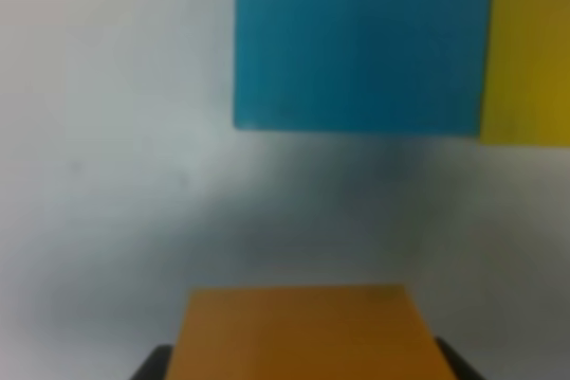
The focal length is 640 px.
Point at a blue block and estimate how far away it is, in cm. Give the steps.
Position in the image: (354, 44)
Endpoints: (236, 42), (486, 46)
Apparent span = √((486 - 236)² + (46 - 42)²) = 250 px
True span ≈ 4.0 cm
Distance from the camera = focal length · true span / apparent span = 640 · 4.0 / 250 = 10.2 cm
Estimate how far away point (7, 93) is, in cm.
15.2
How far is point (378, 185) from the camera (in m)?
0.153
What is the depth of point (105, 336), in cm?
16.0
